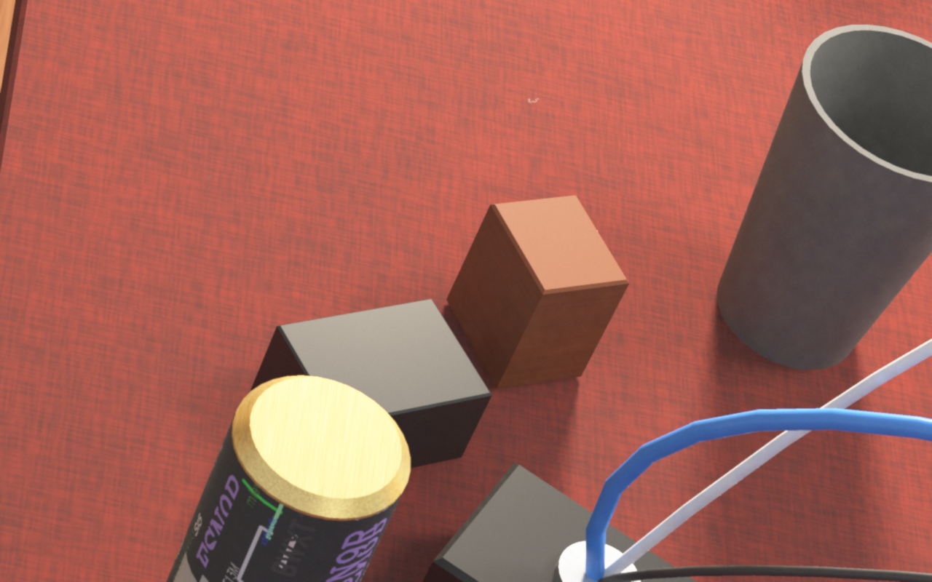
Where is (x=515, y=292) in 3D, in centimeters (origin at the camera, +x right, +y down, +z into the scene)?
(1.7, 0.1, 109.3)

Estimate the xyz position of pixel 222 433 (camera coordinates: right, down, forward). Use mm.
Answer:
(-83, 49, 1056)

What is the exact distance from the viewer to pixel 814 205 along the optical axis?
3.653 ft

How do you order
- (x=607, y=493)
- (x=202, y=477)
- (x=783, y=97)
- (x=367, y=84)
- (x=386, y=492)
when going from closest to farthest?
(x=386, y=492)
(x=607, y=493)
(x=202, y=477)
(x=367, y=84)
(x=783, y=97)

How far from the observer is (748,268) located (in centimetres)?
115.6

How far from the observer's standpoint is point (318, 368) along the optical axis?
104.2cm

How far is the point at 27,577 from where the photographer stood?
0.986 meters

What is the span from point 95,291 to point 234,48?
0.499 ft

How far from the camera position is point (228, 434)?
0.884m

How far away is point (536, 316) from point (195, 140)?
0.156 m

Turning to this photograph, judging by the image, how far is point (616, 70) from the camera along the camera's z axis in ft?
4.143

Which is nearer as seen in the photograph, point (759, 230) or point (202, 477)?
point (202, 477)

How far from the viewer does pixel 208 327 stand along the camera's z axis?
1088 millimetres

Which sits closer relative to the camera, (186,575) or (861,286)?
(186,575)

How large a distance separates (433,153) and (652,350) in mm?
117

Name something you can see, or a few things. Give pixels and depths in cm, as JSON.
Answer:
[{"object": "block", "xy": [536, 291], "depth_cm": 108.1}]

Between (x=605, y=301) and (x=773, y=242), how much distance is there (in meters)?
0.078

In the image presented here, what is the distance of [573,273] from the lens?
42.86 inches
